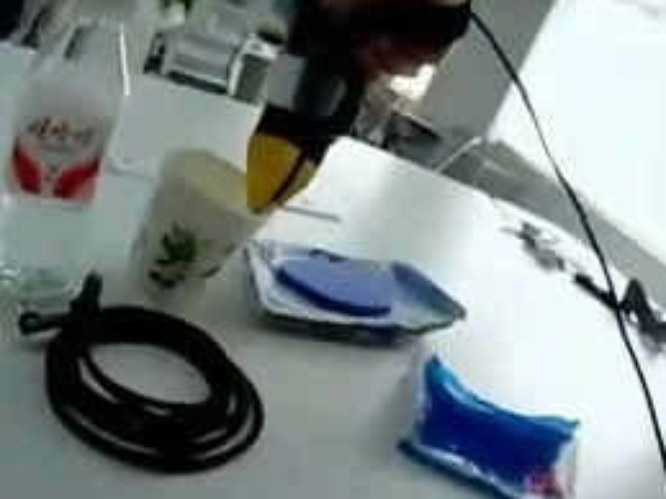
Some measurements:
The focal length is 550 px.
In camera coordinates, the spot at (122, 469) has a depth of 20.3 centimetres.
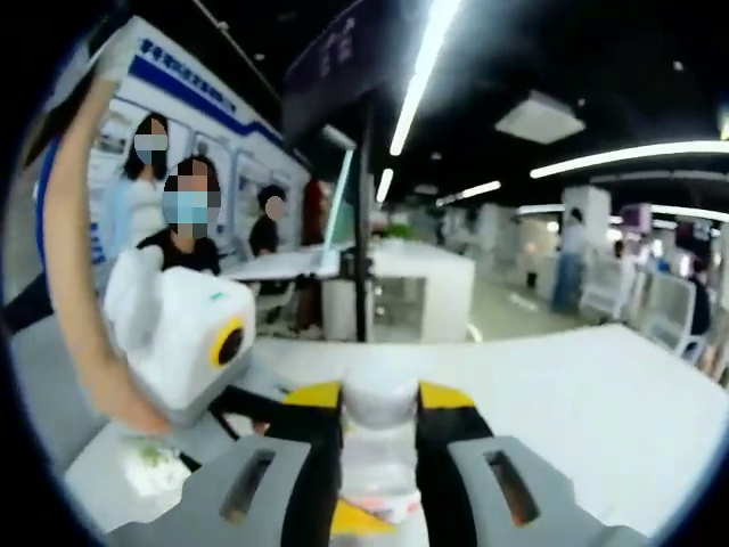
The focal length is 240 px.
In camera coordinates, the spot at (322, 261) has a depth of 47.6 centimetres.
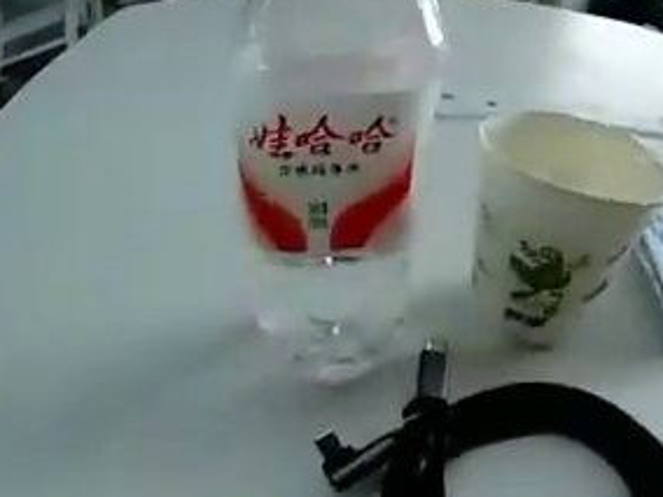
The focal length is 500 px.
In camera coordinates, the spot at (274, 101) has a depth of 11.4 centimetres.
